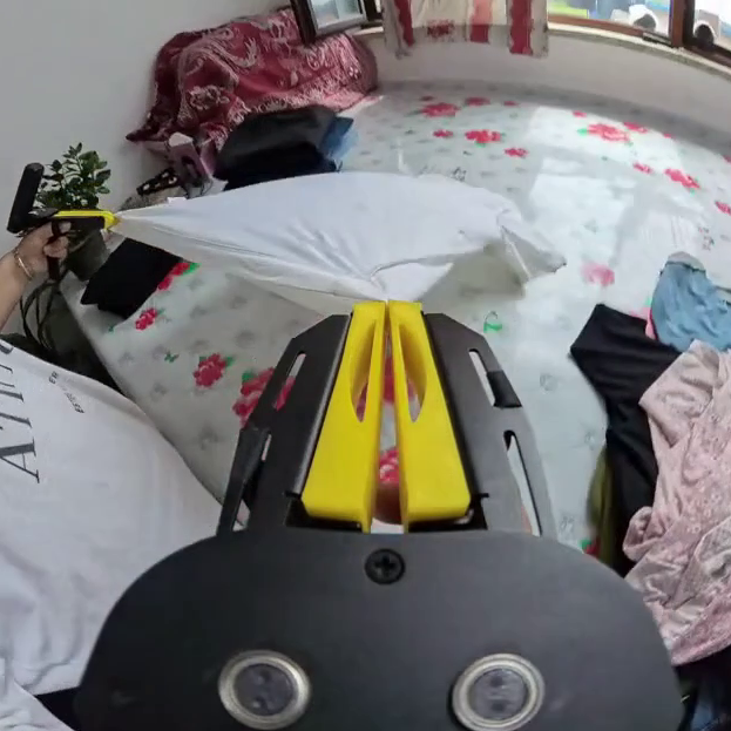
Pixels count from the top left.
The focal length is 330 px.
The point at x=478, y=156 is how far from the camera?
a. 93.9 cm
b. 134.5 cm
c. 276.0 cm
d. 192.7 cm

a.

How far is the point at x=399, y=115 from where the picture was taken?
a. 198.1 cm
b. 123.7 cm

b.

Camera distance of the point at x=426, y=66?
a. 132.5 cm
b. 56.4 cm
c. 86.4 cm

a.

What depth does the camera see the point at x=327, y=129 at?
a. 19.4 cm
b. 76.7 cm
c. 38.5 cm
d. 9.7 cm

b.

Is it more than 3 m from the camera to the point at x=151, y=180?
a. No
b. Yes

a.

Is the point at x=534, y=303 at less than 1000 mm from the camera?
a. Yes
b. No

a.

